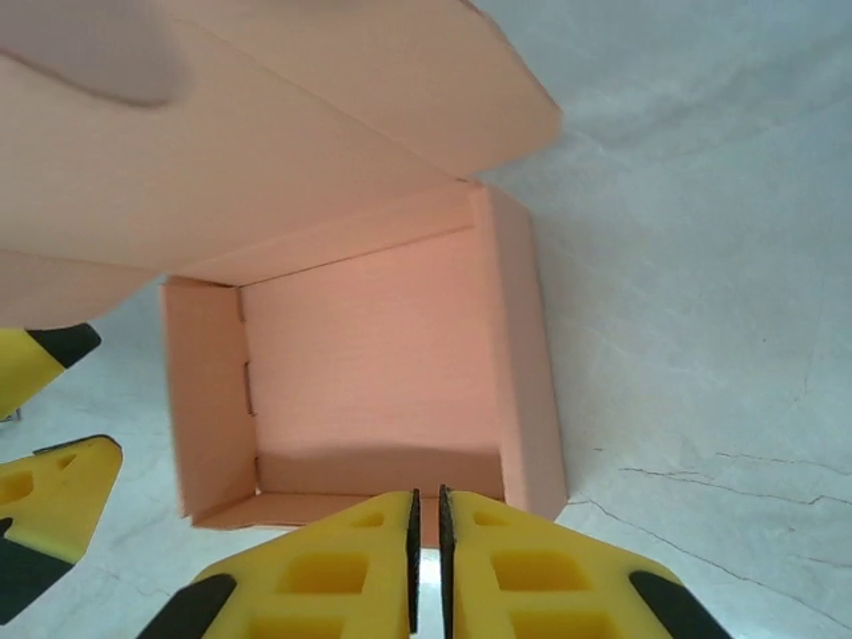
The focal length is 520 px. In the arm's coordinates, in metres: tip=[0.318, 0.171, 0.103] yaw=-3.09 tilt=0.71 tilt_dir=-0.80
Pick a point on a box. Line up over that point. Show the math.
Box: pixel (356, 342)
Spot straight below the gripper: (537, 454)
Gap right in the image ≈ -0.086 m
Gap up in the image ≈ 0.033 m
Image right, in the arm's axes = (cos(yaw), sin(yaw)) = (cos(-3.09), sin(-3.09)) = (-0.999, -0.052)
Image up, in the arm's axes = (-sin(yaw), cos(yaw)) = (0.052, -0.999)
Move = gap right × image right + gap up × image up = -0.086 × (-0.999, -0.052) + 0.033 × (0.052, -0.999) = (0.088, -0.028) m
New position = tip + move = (0.318, 0.171) + (0.088, -0.028) = (0.406, 0.143) m
Distance to move = √(0.088² + (-0.028)²) = 0.092 m
Lined up to begin with (within 0.02 m)? 0.092 ≥ 0.02, so no
